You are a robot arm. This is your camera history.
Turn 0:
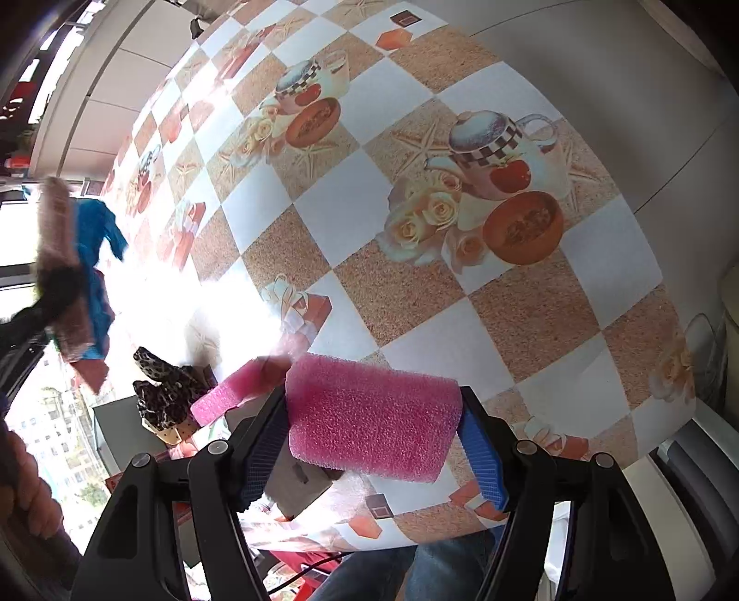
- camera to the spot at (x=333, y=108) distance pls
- 0.179 metres.
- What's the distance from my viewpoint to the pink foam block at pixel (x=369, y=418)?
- 0.105 metres.
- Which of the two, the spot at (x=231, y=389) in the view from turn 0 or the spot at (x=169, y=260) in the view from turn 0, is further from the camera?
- The spot at (x=169, y=260) in the view from turn 0.
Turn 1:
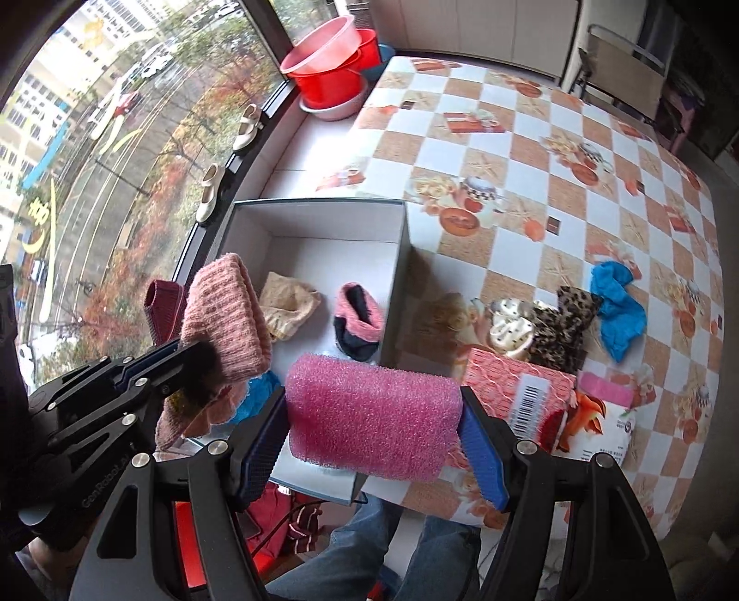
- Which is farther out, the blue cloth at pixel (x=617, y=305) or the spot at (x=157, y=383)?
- The blue cloth at pixel (x=617, y=305).
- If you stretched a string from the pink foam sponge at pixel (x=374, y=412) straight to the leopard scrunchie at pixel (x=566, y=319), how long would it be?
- 0.235 metres.
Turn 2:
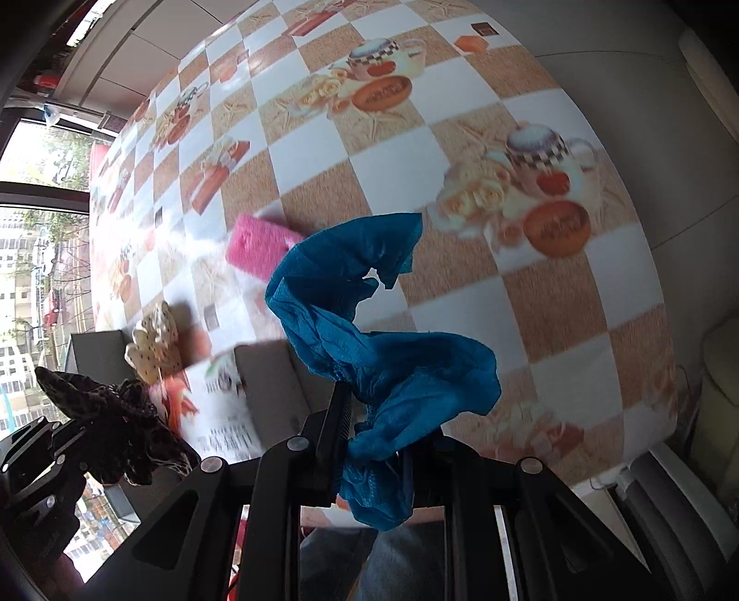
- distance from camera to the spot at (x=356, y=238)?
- 0.104 metres.
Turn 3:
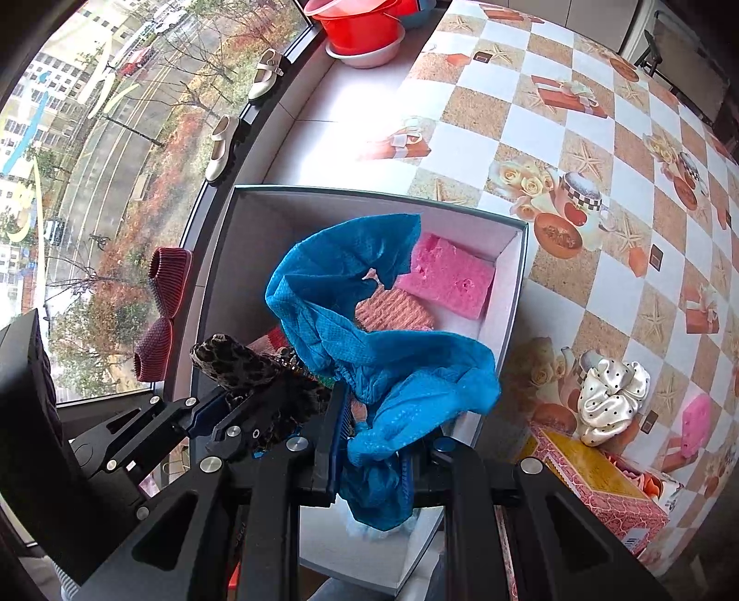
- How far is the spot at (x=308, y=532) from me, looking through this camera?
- 0.203 metres.
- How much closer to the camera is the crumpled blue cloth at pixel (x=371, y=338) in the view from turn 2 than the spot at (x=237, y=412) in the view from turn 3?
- 0.028 metres.
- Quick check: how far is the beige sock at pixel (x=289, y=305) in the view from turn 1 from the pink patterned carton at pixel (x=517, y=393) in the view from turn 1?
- 0.260 metres.
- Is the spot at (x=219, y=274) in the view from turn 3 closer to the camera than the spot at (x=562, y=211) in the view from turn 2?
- No.
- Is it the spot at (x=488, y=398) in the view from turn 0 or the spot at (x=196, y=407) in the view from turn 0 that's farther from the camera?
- The spot at (x=196, y=407) in the view from turn 0.
